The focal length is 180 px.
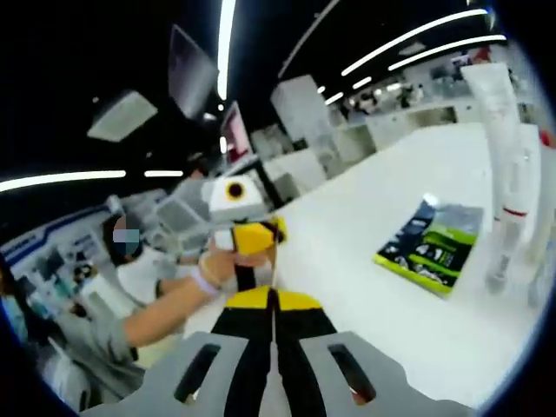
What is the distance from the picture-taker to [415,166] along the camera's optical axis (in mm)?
369

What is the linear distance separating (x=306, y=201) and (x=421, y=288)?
1.400ft

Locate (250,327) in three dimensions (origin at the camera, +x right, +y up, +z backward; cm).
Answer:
(-1.1, -5.0, -6.5)

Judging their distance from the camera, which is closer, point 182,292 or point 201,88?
point 182,292

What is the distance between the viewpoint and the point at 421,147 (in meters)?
0.457

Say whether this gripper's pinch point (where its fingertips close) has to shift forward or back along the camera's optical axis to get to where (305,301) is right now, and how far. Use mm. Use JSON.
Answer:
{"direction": "back", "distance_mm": 39}

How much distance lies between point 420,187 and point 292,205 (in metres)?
0.369

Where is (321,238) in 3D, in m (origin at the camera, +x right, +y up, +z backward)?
(0.081, -0.054, -0.321)

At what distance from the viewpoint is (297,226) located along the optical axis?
0.416 m

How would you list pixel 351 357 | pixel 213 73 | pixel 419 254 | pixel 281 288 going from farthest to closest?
pixel 213 73, pixel 281 288, pixel 419 254, pixel 351 357

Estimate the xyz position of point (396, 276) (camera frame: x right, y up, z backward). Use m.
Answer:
(0.135, -0.077, -0.165)

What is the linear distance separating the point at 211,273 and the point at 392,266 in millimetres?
257

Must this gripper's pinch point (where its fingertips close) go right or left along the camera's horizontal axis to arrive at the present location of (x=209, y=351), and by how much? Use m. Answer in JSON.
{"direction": "left", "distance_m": 0.036}

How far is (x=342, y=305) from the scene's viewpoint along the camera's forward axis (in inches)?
6.83

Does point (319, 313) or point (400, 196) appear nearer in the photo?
point (319, 313)

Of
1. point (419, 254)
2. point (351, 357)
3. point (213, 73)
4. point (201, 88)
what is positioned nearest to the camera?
point (351, 357)

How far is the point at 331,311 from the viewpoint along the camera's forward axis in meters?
0.173

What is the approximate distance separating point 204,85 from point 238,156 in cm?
37.4

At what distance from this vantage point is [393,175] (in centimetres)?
39.4

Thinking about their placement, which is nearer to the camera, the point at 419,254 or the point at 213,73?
the point at 419,254

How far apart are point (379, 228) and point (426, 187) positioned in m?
0.151

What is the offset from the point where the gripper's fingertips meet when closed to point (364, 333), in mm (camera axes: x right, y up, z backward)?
(71, -61, 0)

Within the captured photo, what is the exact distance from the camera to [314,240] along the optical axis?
1.076ft

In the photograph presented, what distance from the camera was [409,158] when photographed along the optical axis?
1.417ft

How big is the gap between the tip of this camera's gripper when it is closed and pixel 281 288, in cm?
13.5

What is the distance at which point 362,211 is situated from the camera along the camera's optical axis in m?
0.329

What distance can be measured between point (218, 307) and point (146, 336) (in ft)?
0.619
